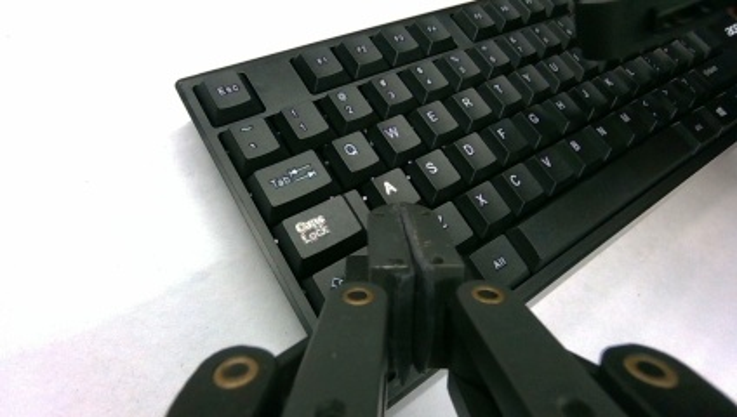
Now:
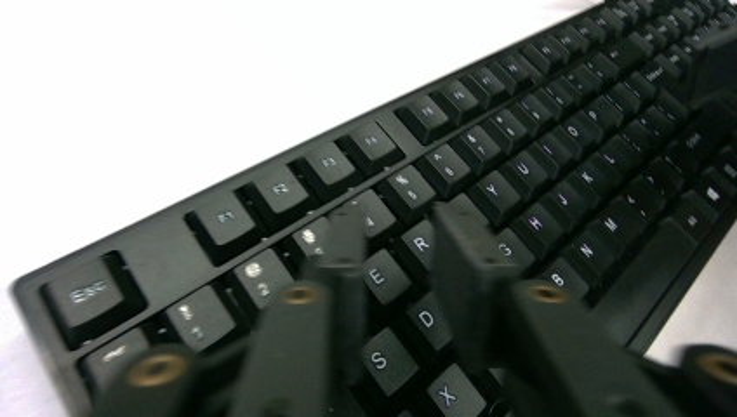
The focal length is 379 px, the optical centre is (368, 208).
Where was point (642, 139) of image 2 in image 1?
[661, 63]
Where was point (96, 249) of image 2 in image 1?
[232, 69]
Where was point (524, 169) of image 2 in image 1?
[554, 67]
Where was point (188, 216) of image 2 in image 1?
[293, 59]
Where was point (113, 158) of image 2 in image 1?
[228, 31]
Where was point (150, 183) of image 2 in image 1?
[256, 51]
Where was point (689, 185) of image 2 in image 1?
[700, 103]
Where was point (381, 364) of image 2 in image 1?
[434, 170]
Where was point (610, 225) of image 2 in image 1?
[625, 117]
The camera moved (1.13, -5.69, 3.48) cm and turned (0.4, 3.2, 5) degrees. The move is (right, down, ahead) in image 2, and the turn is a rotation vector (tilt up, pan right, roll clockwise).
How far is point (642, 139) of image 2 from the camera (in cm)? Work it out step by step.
Same point in image 1: (661, 63)
Lens distortion: small
With the camera's turn undone = (661, 63) rotated by (-0.4, -3.2, -5) degrees = (615, 49)
Disparity in y = 49 − 139 = -90 px
Pixels from centre = 49 − 208 = -159 px
Depth = (focal length × move down − pixels from centre × move ahead) / disparity = (379 × (-5.69) − (-159) × 3.48) / (-90) = (-2156.51 − (-553.32)) / (-90) = -1603.19 / (-90) = 17.8 cm
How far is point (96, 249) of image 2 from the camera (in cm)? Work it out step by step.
Same point in image 1: (232, 69)
Lens distortion: small
With the camera's turn undone = (232, 69) rotated by (-0.4, -3.2, -5) degrees = (196, 82)
Disparity in y = 82 − 249 = -167 px
Pixels from centre = 82 − 208 = -126 px
Depth = (focal length × move down − pixels from centre × move ahead) / disparity = (379 × (-5.69) − (-126) × 3.48) / (-167) = (-2156.51 − (-438.48)) / (-167) = -1718.03 / (-167) = 10.3 cm
